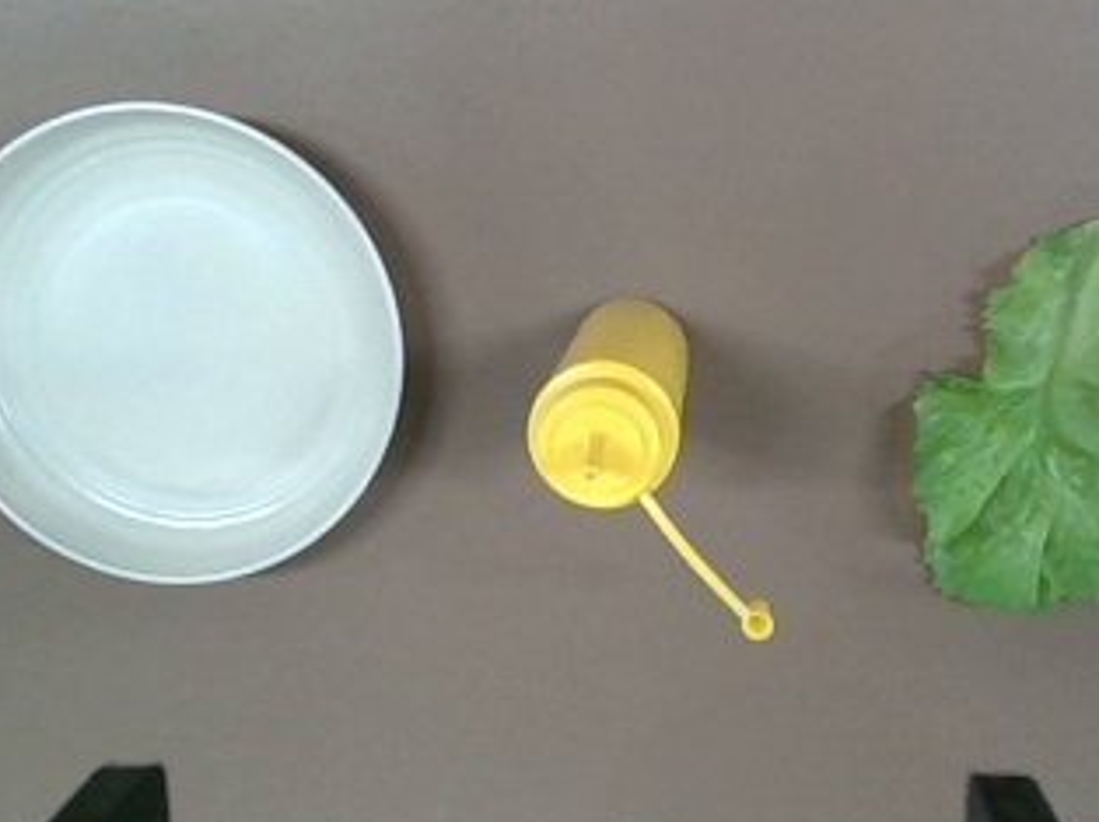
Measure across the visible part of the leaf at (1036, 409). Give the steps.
Real span: about 13.5 cm
Edge pixels: (1008, 286), (1081, 599)
Apparent span = sqrt((1081 - 1008)^2 + (599 - 286)^2) = 321 px
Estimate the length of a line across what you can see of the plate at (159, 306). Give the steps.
Real span: about 19.6 cm
Edge pixels: (161, 106), (161, 582)
Apparent span = 582 - 106 = 476 px
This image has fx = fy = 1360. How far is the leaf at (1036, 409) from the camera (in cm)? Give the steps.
Depth = focal length * real span / apparent span = 1360 * 13.5 / 321 = 57.2 cm
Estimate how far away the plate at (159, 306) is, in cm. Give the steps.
Depth = focal length * real span / apparent span = 1360 * 19.6 / 476 = 56.0 cm
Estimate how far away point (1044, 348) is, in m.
0.535
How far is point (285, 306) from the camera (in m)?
0.559
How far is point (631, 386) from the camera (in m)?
0.423
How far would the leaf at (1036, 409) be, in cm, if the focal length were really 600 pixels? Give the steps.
Depth = focal length * real span / apparent span = 600 * 13.5 / 321 = 25.2 cm
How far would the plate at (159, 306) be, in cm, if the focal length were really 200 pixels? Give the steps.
Depth = focal length * real span / apparent span = 200 * 19.6 / 476 = 8.2 cm
